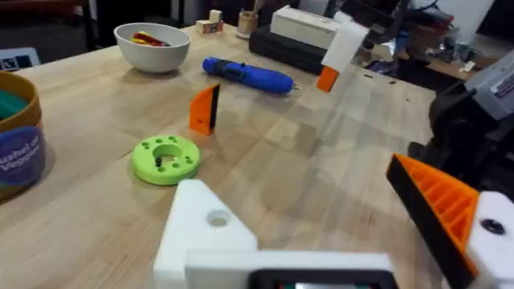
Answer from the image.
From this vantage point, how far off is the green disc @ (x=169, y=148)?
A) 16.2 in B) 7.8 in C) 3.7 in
A

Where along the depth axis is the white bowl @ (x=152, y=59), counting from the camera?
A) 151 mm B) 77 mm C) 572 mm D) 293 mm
C

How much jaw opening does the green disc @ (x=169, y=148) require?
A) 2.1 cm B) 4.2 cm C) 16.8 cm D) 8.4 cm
D

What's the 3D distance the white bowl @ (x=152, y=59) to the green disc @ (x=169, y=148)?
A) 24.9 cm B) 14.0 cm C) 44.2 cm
A

